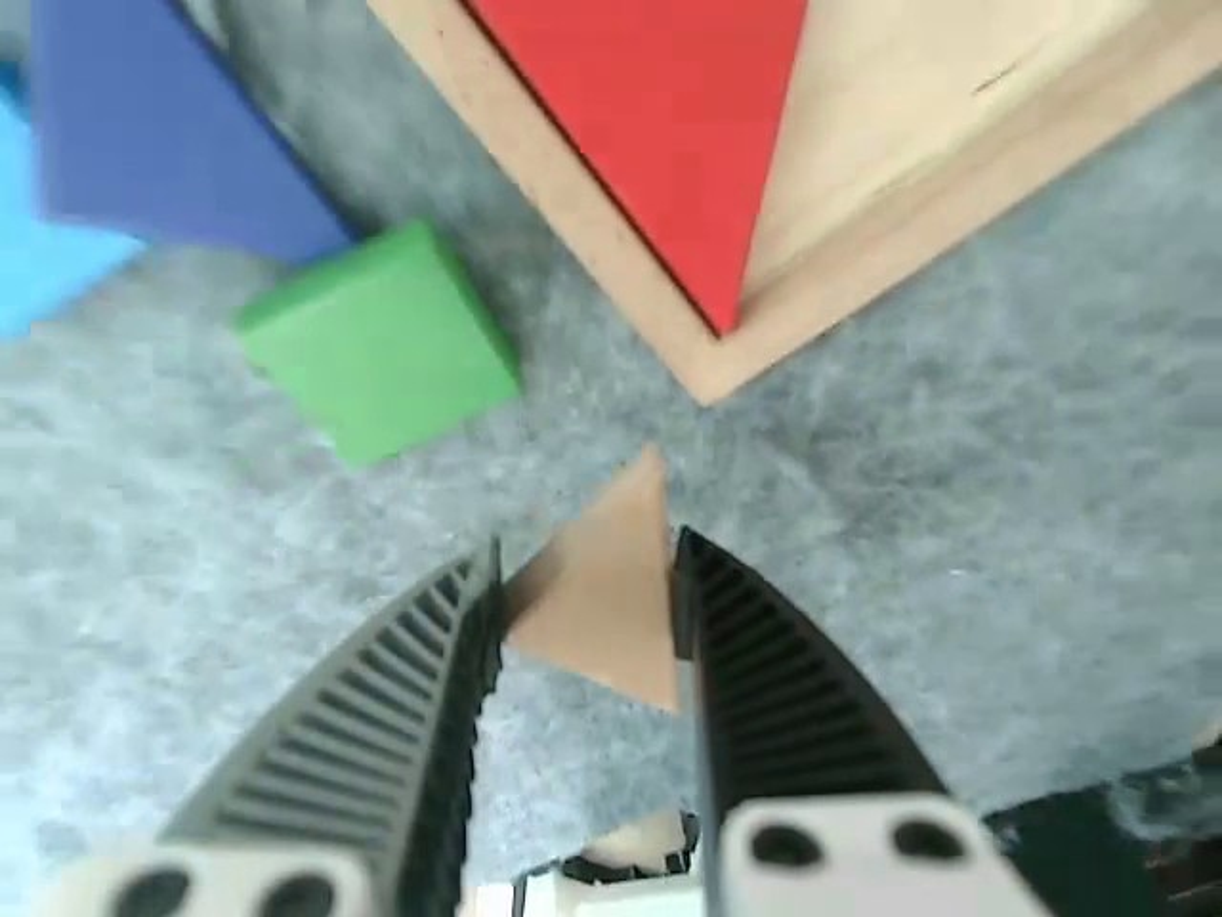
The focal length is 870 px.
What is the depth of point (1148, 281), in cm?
14.4
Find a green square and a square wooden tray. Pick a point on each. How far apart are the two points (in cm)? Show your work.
Green square: pixel (379, 339), depth ≈ 13.7 cm
Square wooden tray: pixel (936, 109), depth ≈ 12.7 cm
Offset across the image ≈ 9.0 cm
Depth offset = 13.7 - 12.7 = 1.0 cm
Straight-line distance = √(offset across the image² + depth offset²) = √(9.0² + 1.0²) = 9.1 cm
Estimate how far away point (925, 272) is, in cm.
14.2
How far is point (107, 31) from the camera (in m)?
0.114
